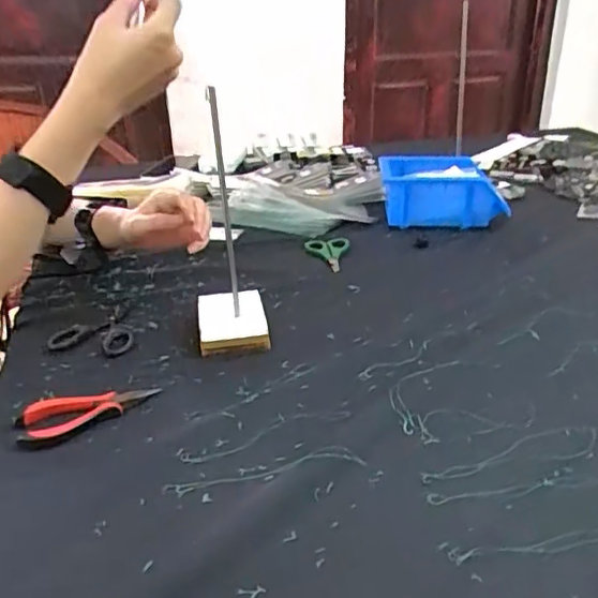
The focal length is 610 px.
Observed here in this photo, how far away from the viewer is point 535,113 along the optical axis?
8.161 feet

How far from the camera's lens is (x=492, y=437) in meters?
0.499

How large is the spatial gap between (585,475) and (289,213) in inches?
23.61

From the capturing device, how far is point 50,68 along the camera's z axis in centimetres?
197.3

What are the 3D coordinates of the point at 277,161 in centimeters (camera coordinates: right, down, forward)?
(-3.9, -24.5, 108.6)

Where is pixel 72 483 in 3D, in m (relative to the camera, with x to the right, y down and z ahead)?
(-0.170, 0.139, 0.458)

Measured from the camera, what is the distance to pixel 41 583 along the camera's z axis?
0.386 metres

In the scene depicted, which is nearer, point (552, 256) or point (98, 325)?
point (98, 325)

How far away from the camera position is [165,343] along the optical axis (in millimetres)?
628

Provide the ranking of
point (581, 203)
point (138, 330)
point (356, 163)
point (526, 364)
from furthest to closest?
point (356, 163) → point (581, 203) → point (138, 330) → point (526, 364)

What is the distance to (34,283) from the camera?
2.460 feet

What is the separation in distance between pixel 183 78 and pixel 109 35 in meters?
1.561

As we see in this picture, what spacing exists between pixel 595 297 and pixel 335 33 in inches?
62.79

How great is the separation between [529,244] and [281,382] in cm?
46.7

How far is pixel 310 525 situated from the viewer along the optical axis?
41.7cm

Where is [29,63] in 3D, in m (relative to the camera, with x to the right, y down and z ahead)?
(-0.924, -0.807, 2.090)

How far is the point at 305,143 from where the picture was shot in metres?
1.211

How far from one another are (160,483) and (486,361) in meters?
0.325

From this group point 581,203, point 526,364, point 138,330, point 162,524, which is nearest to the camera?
point 162,524

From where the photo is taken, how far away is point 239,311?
25.49 inches

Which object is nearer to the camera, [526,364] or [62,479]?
[62,479]

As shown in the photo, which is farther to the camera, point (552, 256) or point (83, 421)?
point (552, 256)

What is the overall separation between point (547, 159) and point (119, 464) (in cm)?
98.1
